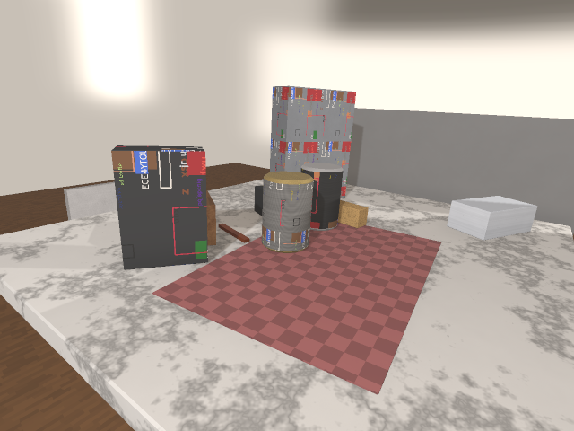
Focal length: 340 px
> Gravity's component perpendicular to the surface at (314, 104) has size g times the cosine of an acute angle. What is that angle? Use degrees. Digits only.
90
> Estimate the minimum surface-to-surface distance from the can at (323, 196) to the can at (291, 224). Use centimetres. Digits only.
4.5
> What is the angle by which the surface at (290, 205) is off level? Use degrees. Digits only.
90
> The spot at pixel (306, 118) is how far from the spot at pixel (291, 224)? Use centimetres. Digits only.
31.8
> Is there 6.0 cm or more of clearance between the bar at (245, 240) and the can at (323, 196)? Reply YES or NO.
YES
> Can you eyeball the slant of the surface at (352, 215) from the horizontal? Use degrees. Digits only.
90
